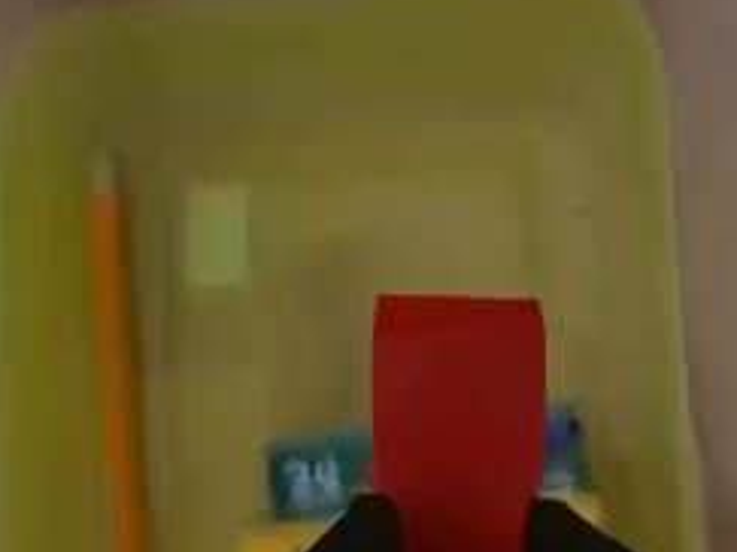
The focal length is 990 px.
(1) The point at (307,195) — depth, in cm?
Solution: Roughly 24 centimeters from the viewpoint.
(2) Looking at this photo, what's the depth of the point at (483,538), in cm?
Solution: It's roughly 11 centimeters from the lens.
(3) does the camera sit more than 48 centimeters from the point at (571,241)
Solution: No
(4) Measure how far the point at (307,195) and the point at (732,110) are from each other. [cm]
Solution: Around 10 centimeters.
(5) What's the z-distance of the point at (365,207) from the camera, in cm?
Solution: Estimated at 23 centimeters.
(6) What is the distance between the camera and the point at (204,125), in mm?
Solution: 243 millimeters, roughly.
